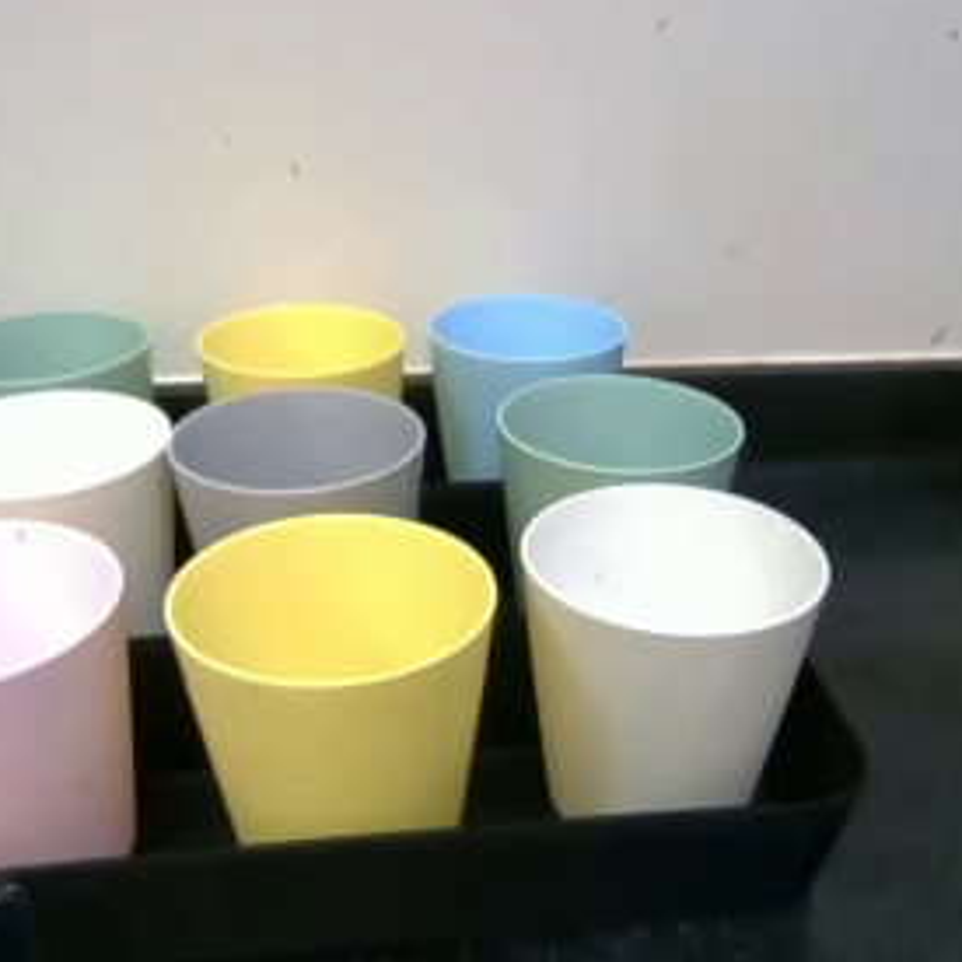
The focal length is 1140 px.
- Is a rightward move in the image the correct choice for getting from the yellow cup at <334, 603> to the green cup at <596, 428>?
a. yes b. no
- a. yes
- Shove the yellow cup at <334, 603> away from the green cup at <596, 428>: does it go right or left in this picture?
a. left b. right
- a. left
